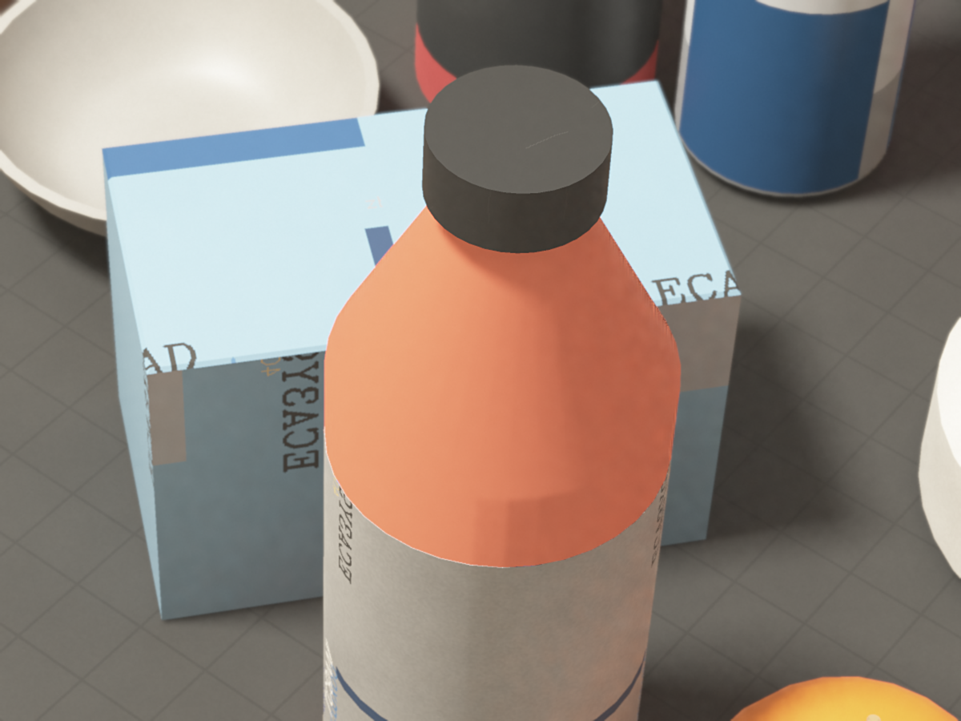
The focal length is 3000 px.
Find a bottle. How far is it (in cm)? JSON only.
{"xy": [497, 431], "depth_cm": 48.9}
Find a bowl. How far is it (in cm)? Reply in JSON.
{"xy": [162, 82], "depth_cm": 73.8}
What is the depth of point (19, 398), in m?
0.671
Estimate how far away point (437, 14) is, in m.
0.721
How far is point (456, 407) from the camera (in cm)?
48.8
